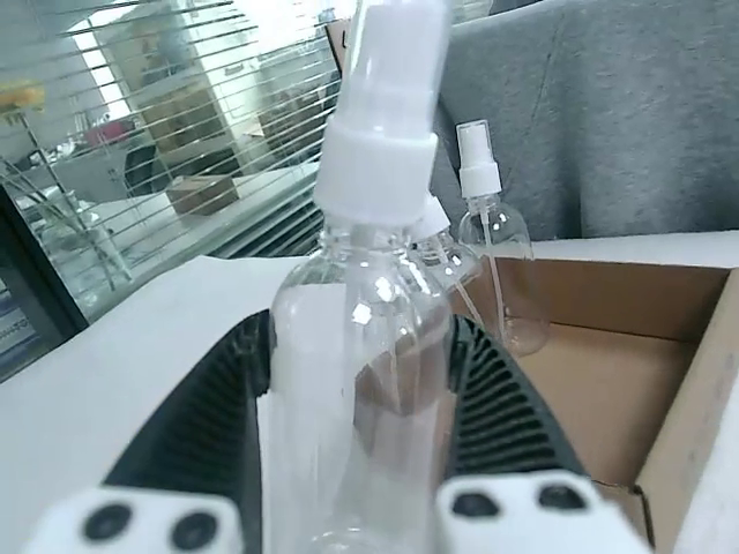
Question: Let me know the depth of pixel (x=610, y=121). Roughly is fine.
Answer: 40 centimetres

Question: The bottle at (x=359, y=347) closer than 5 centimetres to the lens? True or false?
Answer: false

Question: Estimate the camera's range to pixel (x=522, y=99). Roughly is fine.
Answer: 44 centimetres

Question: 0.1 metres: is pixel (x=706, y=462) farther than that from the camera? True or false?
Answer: true

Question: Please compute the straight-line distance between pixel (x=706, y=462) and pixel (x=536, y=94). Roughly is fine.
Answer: 30 centimetres

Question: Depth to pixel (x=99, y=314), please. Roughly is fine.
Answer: 82 centimetres

